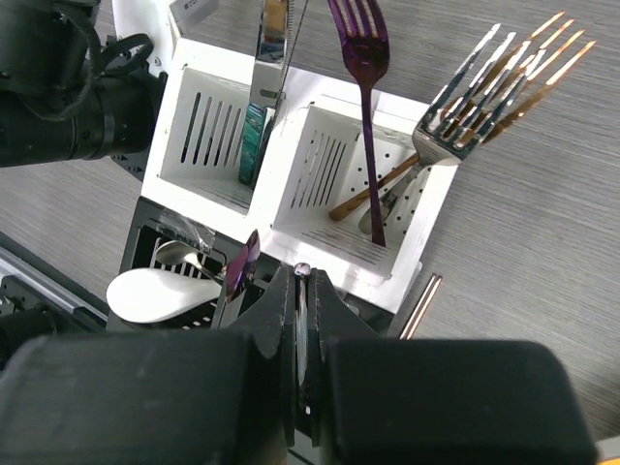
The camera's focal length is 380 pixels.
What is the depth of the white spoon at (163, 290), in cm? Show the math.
Physical size ≈ 3.6 cm
Opposite edges: (163, 270), (163, 320)
Size in pixels = 320 - 270 = 50 px
Depth = focal length × physical size / size in pixels = 380 × 3.6 / 50 = 27.4 cm
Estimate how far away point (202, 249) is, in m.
0.24
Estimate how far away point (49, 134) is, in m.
0.21
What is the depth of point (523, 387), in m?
0.03
